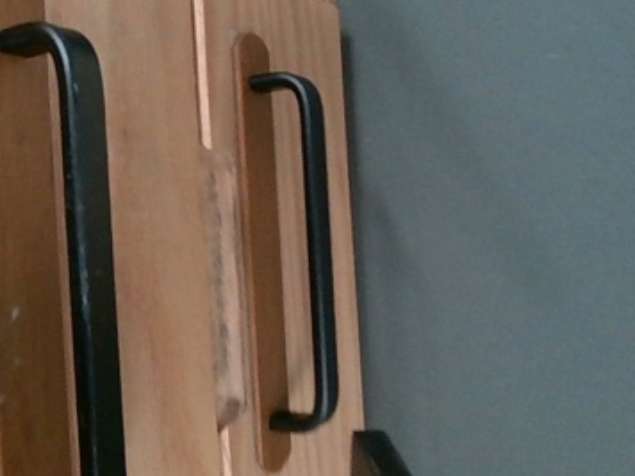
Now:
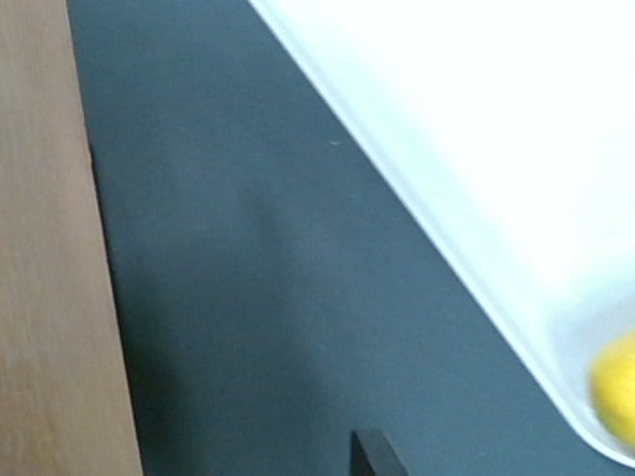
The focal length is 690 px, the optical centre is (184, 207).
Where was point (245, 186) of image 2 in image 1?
[539, 88]
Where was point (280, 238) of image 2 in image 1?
[574, 143]
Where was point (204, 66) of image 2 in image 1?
out of view
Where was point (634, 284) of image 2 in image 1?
out of view
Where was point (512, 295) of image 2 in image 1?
out of view
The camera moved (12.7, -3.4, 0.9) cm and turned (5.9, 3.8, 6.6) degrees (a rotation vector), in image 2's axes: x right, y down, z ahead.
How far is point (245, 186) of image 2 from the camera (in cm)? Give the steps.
In image 1: (539, 88)
Lens distortion: small
Corrected for the turn = (539, 88) rotated by (-5.9, -3.8, -6.6) degrees = (467, 127)
Shift in x = 467 - 245 = 222 px
Pixels from centre = 467 - 184 = 283 px
Depth = (focal length * move right - pixels from centre * move ahead) / shift = (690 * 12.7 - 283 * 0.9) / 222 = (8763 - 254.7) / 222 = 8508.3 / 222 = 38.3 cm
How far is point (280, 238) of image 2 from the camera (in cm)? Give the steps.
In image 1: (574, 143)
Lens distortion: small
Corrected for the turn = (574, 143) rotated by (-5.9, -3.8, -6.6) degrees = (508, 175)
Shift in x = 508 - 280 = 228 px
Pixels from centre = 508 - 184 = 324 px
Depth = (focal length * move right - pixels from centre * move ahead) / shift = (690 * 12.7 - 324 * 0.9) / 228 = (8763 - 291.6) / 228 = 8471.4 / 228 = 37.2 cm
